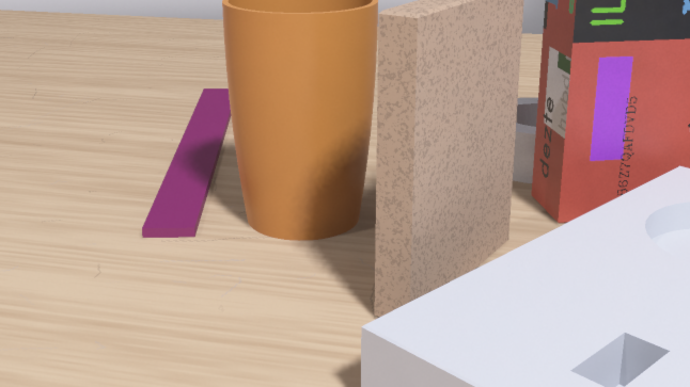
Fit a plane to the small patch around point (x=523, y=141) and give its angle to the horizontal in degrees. 90 deg
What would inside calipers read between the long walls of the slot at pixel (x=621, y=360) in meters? 0.010 m
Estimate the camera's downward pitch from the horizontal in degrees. 22 deg
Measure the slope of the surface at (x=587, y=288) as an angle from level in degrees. 0 deg
